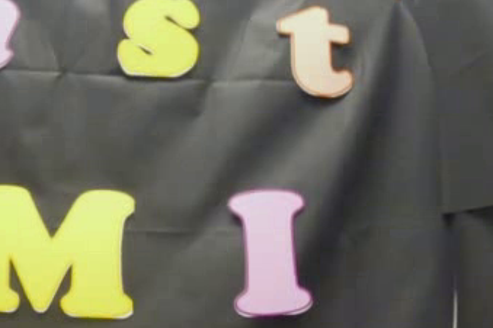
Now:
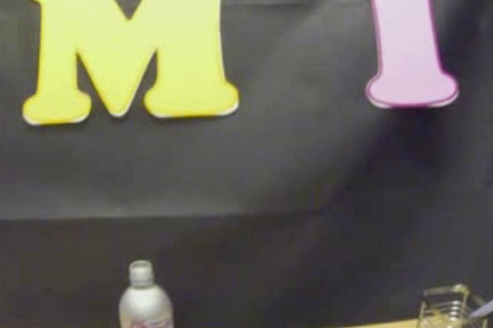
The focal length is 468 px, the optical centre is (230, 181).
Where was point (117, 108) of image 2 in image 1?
[39, 305]
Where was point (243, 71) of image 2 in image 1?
[137, 285]
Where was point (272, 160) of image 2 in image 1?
out of view
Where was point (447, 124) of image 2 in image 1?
[307, 322]
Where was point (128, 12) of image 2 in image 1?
[51, 231]
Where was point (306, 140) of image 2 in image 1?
out of view
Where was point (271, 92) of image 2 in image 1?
[158, 302]
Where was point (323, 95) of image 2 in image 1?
[200, 306]
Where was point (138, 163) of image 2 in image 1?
out of view
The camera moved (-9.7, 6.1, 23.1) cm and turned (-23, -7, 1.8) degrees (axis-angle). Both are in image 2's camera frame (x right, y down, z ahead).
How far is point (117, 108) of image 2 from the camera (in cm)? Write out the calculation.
Match in image 1: (39, 305)
Lens distortion: too large to triangulate
Depth ≈ 76.6 cm
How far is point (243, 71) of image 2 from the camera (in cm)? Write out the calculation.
Match in image 1: (137, 285)
Lens distortion: too large to triangulate
Depth ≈ 75.8 cm
